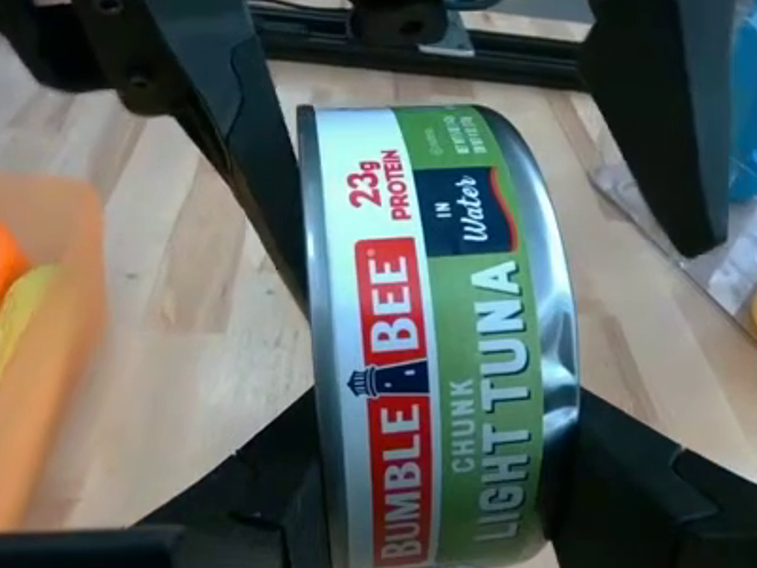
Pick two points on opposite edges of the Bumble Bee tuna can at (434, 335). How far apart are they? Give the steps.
Real span ≈ 3.5 cm
Edge pixels: (312, 346), (575, 323)
Span in pixels = sqrt((575 - 312)^2 + (346 - 323)^2) = 264 px
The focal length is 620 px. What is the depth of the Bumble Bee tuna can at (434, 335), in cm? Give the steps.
Distance = focal length * real span / span in pixels = 620 * 3.5 / 264 = 8.2 cm
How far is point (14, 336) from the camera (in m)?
0.245
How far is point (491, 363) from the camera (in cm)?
8.0
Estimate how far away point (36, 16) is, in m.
0.128
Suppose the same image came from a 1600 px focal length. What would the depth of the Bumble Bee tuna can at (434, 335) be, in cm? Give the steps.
Distance = focal length * real span / span in pixels = 1600 * 3.5 / 264 = 21.2 cm
